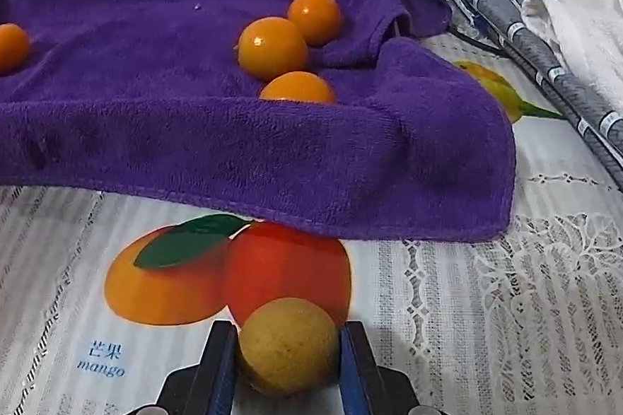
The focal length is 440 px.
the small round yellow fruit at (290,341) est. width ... 2.5 cm.
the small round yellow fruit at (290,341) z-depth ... 10.4 cm.
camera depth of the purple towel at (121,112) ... 14.7 cm.
